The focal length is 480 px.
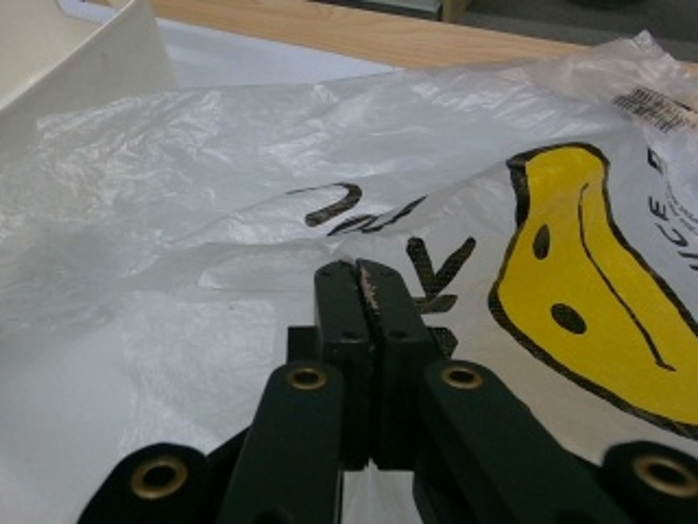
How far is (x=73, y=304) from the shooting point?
0.753 feet

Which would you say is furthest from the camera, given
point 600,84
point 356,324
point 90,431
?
point 600,84

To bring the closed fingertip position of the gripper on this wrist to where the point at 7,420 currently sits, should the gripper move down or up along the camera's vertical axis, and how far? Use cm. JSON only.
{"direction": "down", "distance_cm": 6.8}

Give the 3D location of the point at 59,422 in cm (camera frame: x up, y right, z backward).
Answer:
(-7.4, -13.3, -20.6)

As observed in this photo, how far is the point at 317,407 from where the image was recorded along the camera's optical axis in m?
0.063

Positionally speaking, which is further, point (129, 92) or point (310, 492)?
point (129, 92)

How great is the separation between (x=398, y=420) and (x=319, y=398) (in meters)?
0.018

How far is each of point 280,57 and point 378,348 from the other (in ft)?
1.103

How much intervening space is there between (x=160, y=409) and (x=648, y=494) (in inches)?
7.77

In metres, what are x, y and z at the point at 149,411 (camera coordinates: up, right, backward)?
(-0.067, -0.090, -0.206)

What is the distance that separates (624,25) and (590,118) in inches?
54.14

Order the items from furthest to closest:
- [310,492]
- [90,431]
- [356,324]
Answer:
[90,431], [356,324], [310,492]

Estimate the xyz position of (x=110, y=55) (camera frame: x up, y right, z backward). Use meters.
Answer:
(0.108, -0.124, -0.235)

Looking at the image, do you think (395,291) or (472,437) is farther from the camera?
(395,291)

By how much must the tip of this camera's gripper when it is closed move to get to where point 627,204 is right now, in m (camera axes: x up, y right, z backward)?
(0.034, 0.135, -0.128)

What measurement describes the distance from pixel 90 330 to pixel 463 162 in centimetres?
21.5

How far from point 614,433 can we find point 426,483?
0.145 m

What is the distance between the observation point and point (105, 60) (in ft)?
0.769

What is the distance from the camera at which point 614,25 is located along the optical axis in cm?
136.5

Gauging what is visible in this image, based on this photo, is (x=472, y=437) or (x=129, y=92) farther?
(x=129, y=92)

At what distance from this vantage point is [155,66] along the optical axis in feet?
0.882

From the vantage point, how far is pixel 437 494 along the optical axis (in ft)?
0.215

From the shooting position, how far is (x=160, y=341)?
8.90 inches

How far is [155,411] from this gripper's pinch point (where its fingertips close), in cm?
14.1

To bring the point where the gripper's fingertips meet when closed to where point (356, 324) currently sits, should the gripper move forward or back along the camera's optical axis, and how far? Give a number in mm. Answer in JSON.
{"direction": "back", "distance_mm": 31}

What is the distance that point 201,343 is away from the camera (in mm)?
223

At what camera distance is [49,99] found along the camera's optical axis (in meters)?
0.213
